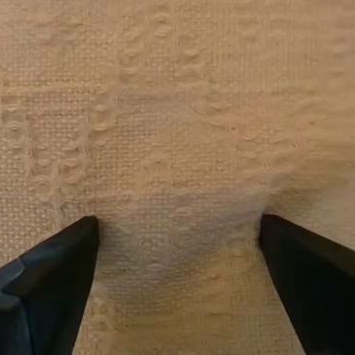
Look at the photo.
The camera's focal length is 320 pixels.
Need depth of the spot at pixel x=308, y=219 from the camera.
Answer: About 107 mm.
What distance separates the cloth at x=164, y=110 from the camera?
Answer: About 101 mm.
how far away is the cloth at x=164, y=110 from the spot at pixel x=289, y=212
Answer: About 52 mm.
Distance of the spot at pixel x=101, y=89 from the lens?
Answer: About 99 mm.
